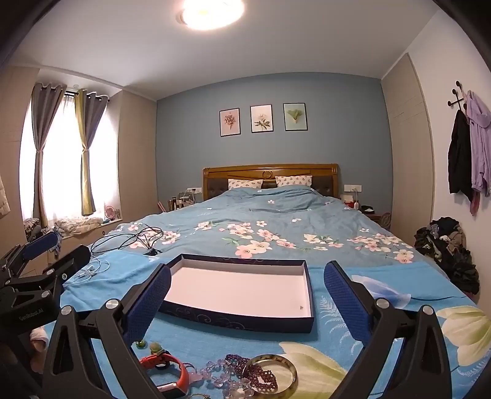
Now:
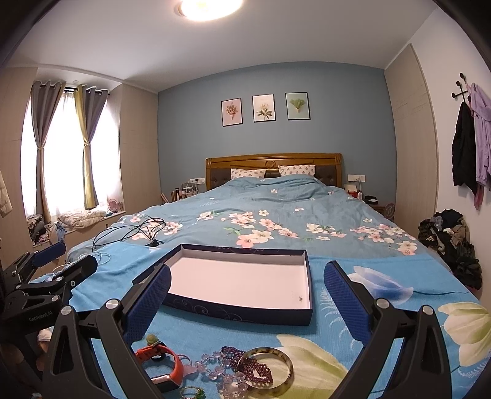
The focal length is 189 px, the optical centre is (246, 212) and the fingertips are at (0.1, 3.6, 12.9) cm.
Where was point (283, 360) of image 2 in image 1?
[287, 366]
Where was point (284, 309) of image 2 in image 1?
[285, 318]
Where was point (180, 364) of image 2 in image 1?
[185, 372]
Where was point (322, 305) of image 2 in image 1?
[322, 313]
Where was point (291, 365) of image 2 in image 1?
[295, 370]
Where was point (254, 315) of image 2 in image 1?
[257, 324]
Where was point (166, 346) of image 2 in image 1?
[170, 355]
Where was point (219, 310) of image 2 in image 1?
[222, 318]
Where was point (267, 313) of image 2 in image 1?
[269, 322]
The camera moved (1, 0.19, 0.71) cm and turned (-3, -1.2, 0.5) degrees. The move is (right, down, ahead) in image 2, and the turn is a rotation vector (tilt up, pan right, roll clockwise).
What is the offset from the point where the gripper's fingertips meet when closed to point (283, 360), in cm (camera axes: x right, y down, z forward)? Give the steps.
Match in image 1: (287, 366)
Lens distortion: too large to triangulate
Depth ≈ 16.4 cm
Right of the camera ≈ 4.3 cm
Down from the camera ≈ 16.8 cm
From the fingertips = (right, down, depth) − fingertips = (4.3, 16.8, 16.4) − (0.1, 3.6, 12.9) = (4.2, 13.2, 3.5) cm
If I closed now, would that point be between the fingertips? no
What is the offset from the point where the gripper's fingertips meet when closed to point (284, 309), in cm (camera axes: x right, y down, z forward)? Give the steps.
Match in image 1: (285, 318)
Lens distortion: too large to triangulate
Depth ≈ 21.4 cm
Right of the camera ≈ 4.8 cm
Down from the camera ≈ 12.3 cm
From the fingertips = (right, down, depth) − fingertips = (4.8, 12.3, 21.4) − (0.1, 3.6, 12.9) = (4.7, 8.7, 8.5) cm
If I closed now, would that point be between the fingertips? no
